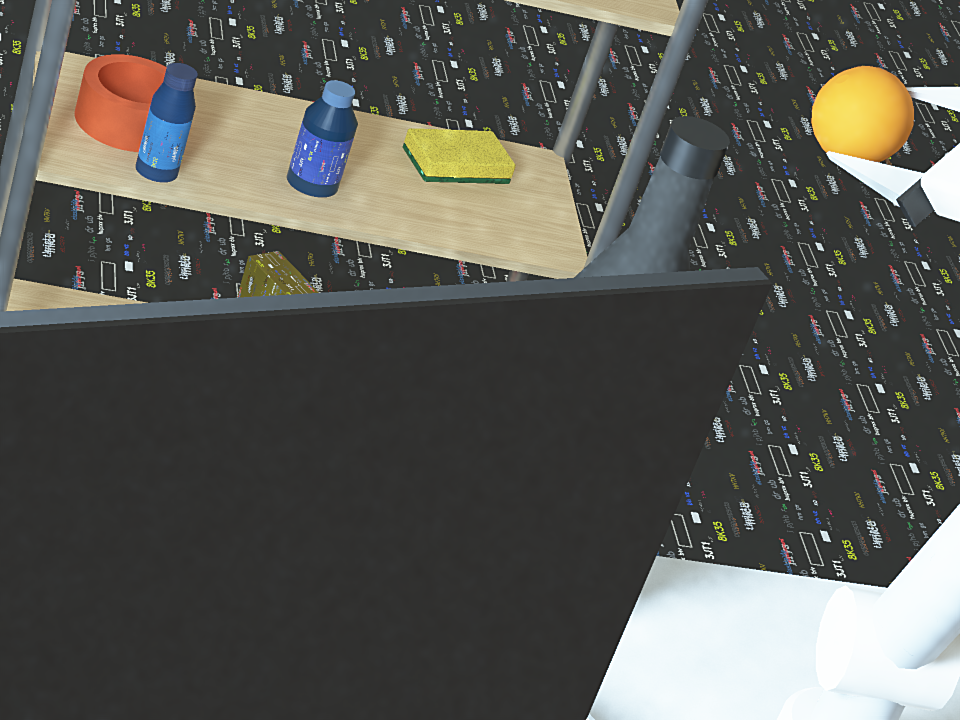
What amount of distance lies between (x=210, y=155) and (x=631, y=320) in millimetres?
1870

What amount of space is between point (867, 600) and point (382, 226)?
4.273 ft

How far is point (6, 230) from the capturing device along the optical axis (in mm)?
2455

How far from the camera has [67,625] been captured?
2.220 feet

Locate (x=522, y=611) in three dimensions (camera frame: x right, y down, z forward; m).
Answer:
(0.013, 0.076, 0.767)

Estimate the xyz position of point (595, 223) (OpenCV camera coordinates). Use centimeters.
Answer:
(14.8, -17.4, 326.4)

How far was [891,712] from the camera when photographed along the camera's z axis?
1299 mm

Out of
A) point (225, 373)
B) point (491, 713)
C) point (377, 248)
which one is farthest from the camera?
point (377, 248)

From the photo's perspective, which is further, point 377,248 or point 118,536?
point 377,248

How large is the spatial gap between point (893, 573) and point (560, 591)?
6.921ft

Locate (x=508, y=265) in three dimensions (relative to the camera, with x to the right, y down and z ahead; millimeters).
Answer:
(28, -94, 2547)

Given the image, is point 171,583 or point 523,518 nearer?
point 171,583

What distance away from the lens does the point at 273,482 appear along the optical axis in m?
0.679

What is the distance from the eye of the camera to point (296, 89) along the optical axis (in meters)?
3.321

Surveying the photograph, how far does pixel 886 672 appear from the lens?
4.178ft

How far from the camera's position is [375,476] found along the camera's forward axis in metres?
0.697

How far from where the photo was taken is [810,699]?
1.341 m

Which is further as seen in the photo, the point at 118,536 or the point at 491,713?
the point at 491,713

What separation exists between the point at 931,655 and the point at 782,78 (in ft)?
8.447

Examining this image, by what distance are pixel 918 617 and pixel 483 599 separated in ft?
1.743

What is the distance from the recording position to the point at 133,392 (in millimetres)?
635

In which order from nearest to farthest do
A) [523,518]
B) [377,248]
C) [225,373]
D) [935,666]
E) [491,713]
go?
1. [225,373]
2. [523,518]
3. [491,713]
4. [935,666]
5. [377,248]

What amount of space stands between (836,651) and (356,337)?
2.235 ft
